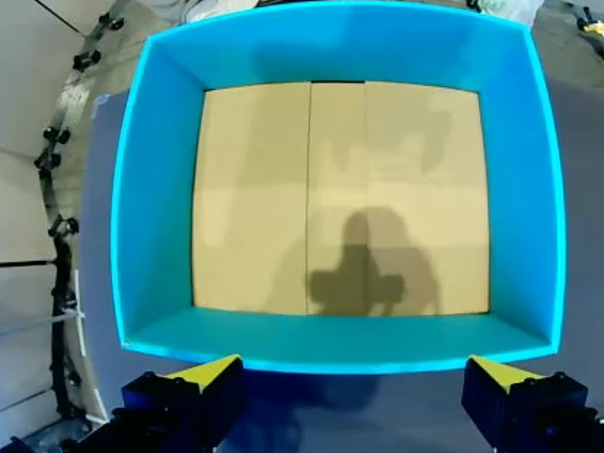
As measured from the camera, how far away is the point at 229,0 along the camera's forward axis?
0.561m

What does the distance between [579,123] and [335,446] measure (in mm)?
577

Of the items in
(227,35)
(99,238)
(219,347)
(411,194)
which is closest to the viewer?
(219,347)

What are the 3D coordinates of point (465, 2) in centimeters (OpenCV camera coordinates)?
(75.7, -118.1, 110.2)

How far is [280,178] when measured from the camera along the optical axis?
1.152 feet

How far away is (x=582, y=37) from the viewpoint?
967 millimetres

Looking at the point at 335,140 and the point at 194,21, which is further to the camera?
the point at 194,21

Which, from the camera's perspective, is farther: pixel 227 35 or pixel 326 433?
pixel 326 433

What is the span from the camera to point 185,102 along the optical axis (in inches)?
13.18

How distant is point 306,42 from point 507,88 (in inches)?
8.31

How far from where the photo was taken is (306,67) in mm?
321

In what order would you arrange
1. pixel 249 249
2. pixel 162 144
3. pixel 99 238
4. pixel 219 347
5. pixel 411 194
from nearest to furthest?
pixel 219 347 → pixel 162 144 → pixel 411 194 → pixel 249 249 → pixel 99 238

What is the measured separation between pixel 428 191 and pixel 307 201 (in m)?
0.136

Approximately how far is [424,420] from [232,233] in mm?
331

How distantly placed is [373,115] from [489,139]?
5.52 inches

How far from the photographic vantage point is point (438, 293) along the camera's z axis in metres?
0.313

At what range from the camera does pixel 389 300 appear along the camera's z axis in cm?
32.2

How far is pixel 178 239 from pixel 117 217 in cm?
10.7

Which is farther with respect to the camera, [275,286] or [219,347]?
[275,286]

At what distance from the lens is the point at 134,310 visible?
248 mm

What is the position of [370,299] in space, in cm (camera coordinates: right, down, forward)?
(7.4, 8.0, 32.6)

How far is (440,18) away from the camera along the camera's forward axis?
0.208 metres

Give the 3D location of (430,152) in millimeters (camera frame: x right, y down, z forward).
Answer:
(144, -87, 324)
